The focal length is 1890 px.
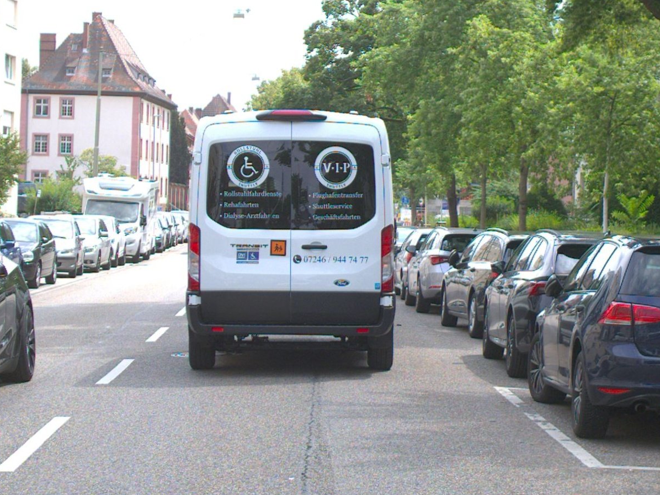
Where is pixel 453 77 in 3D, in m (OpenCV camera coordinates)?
(3.86, -5.29, 59.25)

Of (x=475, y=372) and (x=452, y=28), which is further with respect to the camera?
(x=452, y=28)

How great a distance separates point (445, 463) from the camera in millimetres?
11846

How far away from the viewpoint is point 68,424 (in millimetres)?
13884

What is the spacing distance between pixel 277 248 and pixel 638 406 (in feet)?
17.0

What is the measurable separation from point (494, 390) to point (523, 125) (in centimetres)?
3830

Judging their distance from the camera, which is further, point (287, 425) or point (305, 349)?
point (305, 349)

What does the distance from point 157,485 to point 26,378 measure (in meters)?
7.42

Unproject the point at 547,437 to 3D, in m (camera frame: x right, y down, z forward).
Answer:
(1.54, 1.34, 13.39)

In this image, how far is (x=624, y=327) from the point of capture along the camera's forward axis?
1288 cm

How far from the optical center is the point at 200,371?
60.7ft

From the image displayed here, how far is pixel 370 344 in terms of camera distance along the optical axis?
17968 mm

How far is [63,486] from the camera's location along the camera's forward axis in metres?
10.7

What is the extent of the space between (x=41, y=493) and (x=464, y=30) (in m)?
47.8

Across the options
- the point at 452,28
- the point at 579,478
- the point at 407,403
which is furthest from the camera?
the point at 452,28

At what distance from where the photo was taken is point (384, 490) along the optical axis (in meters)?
10.7

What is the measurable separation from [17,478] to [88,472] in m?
0.47

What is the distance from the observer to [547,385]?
1601 cm

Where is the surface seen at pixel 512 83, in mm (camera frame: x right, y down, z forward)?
(5376, -4775, 55547)

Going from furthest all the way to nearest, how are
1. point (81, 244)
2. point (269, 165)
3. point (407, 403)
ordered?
point (81, 244)
point (269, 165)
point (407, 403)

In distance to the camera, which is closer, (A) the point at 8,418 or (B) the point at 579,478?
(B) the point at 579,478

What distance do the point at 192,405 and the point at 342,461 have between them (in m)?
3.60

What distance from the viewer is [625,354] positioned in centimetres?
1273
